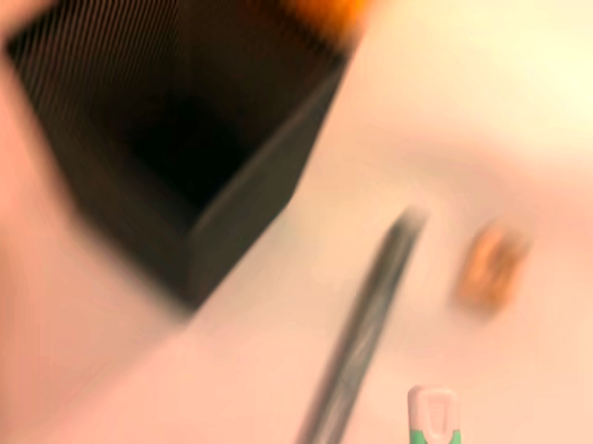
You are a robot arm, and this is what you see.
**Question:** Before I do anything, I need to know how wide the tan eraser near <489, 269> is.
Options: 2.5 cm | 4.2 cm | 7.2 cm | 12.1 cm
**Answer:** 2.5 cm

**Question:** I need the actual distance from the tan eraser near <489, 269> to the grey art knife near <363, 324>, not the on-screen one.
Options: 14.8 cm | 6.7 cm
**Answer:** 6.7 cm

